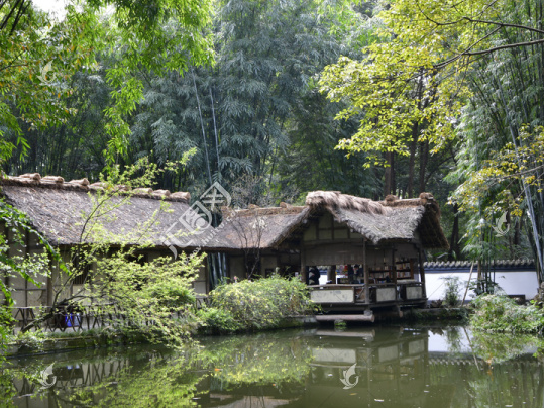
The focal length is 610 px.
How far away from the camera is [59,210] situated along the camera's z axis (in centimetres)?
1242

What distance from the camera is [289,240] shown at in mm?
17214

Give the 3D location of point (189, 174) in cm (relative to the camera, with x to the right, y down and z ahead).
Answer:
(-278, -100, 2031)

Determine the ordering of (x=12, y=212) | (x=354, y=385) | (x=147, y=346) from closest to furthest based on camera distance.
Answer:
(x=12, y=212), (x=354, y=385), (x=147, y=346)

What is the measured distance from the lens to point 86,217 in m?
11.0

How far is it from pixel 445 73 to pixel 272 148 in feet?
37.2

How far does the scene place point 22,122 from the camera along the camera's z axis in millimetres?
19399

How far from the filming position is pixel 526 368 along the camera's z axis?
899 cm

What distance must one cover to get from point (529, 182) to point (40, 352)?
27.6 ft

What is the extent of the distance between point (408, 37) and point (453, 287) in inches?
429

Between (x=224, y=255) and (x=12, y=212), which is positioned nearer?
(x=12, y=212)

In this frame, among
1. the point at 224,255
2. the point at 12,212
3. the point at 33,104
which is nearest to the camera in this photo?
the point at 12,212

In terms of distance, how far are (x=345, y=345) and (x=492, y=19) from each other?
639 centimetres

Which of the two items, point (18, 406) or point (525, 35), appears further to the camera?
point (525, 35)

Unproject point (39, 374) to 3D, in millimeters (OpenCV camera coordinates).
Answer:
(-3271, 2404, 8239)

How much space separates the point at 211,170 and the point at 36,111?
45.0 feet

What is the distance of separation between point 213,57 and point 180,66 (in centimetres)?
98

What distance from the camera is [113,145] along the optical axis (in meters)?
10.5

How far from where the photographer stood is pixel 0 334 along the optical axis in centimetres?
386

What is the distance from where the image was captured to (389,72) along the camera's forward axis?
384 inches

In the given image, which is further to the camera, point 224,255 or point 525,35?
point 224,255

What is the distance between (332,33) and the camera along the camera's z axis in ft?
71.7

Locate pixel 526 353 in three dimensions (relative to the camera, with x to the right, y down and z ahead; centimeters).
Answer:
(412, 246, 1046)
